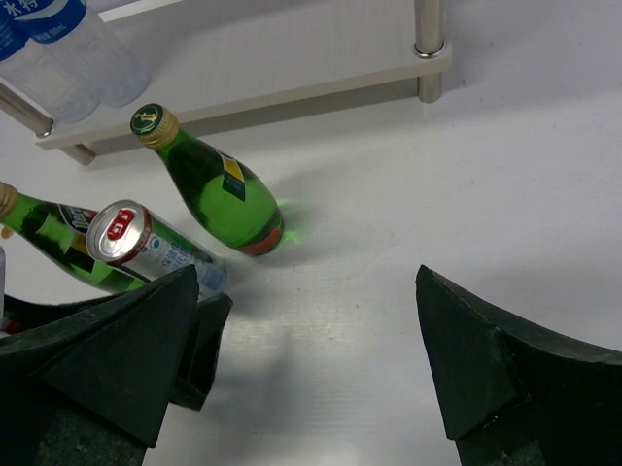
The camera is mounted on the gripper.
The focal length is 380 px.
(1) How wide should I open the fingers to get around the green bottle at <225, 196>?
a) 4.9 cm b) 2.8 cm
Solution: a)
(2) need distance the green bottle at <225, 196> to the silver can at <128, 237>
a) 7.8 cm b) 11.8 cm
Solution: a)
